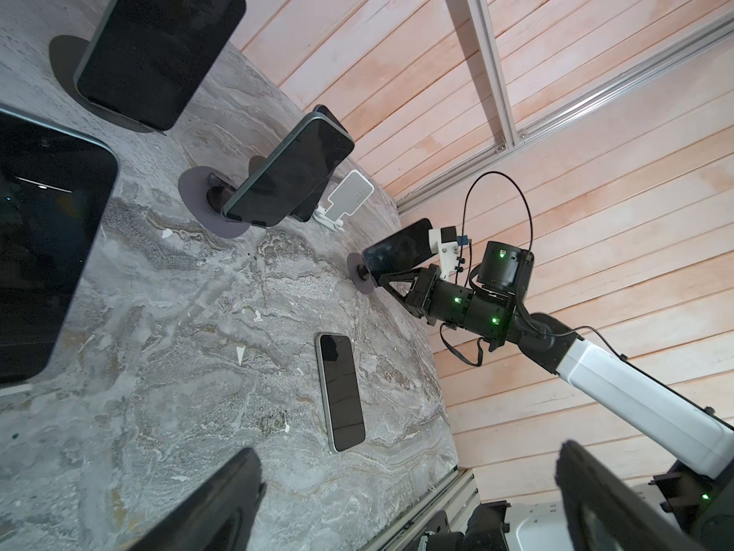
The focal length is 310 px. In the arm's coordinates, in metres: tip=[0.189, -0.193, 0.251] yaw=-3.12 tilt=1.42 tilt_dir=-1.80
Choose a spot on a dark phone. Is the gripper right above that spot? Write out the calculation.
Dark phone: at (314, 148)
Where the gripper would land: (54, 549)
Error right in the picture: about -0.031 m, ignoring height (the point only appears right of the landing spot because of the viewpoint)
Error up in the picture: about 0.281 m
Picture right, in the arm's axes = (cos(yaw), sin(yaw)) = (cos(-3.12), sin(-3.12)) = (-1.000, -0.022)
Picture up, in the arm's axes = (-sin(yaw), cos(yaw)) = (0.022, -1.000)
Move = error right * picture right + error up * picture up = -0.031 * (-1.000, -0.022) + 0.281 * (0.022, -1.000) = (0.037, -0.280) m
New position = tip + move = (0.189, -0.193) + (0.037, -0.280) = (0.226, -0.473) m
Distance to move = sqrt(0.037^2 + (-0.280)^2) = 0.282 m
Lined up (within 0.02 m)? 0.282 >= 0.02, so no
